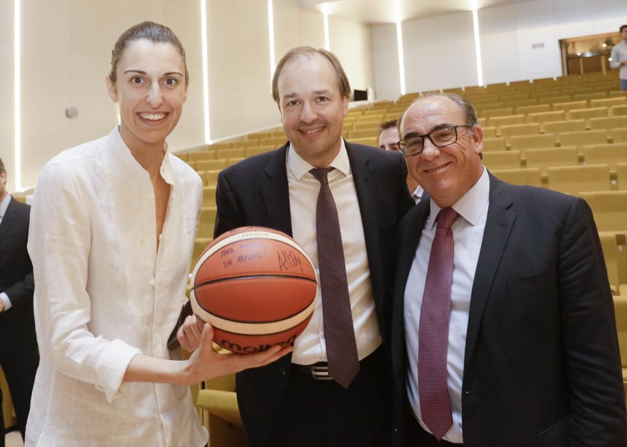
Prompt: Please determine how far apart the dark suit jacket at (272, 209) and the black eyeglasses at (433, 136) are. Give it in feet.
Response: 1.2 ft

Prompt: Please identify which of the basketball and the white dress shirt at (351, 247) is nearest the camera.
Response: The basketball

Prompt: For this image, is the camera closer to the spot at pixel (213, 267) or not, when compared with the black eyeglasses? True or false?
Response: True

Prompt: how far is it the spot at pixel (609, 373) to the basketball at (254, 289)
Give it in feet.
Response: 2.2 ft

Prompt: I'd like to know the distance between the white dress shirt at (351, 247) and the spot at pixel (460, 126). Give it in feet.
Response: 1.1 ft

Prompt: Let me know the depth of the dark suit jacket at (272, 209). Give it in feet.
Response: 5.2 ft

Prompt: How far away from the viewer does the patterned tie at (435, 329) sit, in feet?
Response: 4.7 ft

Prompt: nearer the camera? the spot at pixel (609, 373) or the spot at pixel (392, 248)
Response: The spot at pixel (609, 373)

